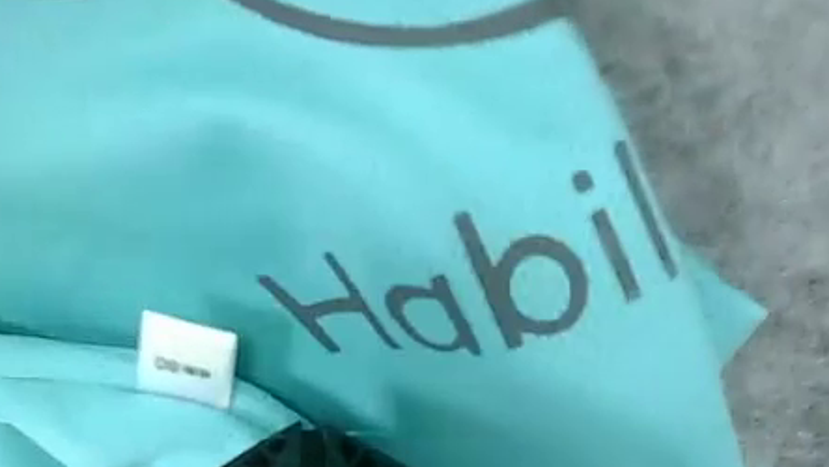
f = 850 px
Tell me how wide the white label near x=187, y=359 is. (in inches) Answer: Approximately 0.6 inches.
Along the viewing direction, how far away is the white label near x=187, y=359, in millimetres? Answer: Approximately 139 millimetres.
